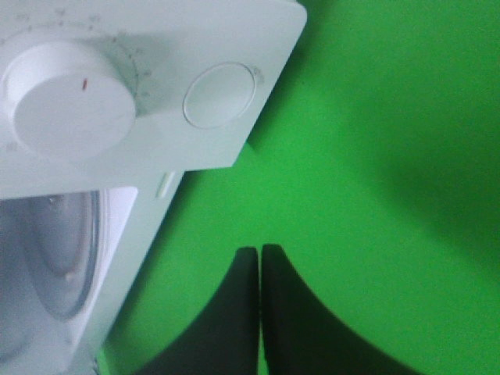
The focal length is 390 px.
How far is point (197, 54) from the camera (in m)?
0.147
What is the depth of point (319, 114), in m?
0.183
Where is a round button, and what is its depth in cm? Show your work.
Position in the image: (220, 94)
Endpoints: (184, 113), (252, 77)
Apparent size = √((252 - 184)² + (113 - 77)²) = 77 px
True size ≈ 3.3 cm
Depth = focal length × true size / apparent size = 390 × 3.3 / 77 = 16.7 cm
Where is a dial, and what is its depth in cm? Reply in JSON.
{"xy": [71, 102], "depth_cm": 11.9}
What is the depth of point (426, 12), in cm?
14.3
